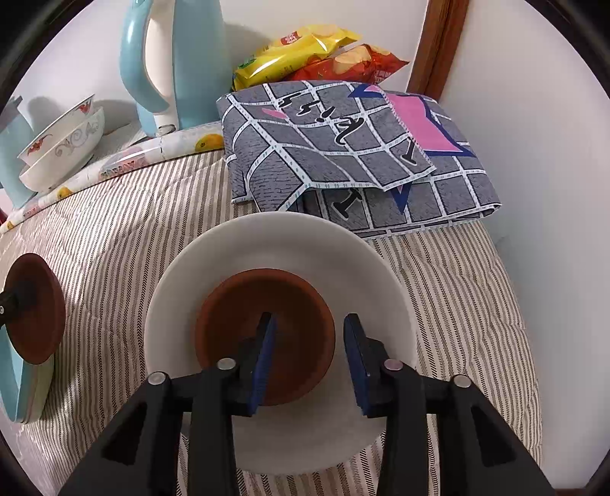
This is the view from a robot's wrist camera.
Range to point (181,272), in meters? No need to be exact. Answer in JSON.
Answer: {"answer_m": 0.10}
Now find how far point (244,243) is from the folded grey checked cloth located at (343,145). Give it in meters. No need to be exact. Answer in JSON.
Answer: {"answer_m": 0.13}
which one closer to camera, the folded grey checked cloth located at (343,145) or the white bowl located at (286,237)? Answer in JSON.
Answer: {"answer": "white bowl"}
How far does the white bowl located at (286,237) sit from point (199,264), in meters? No need to be exact. Answer in JSON.
Answer: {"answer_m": 0.05}
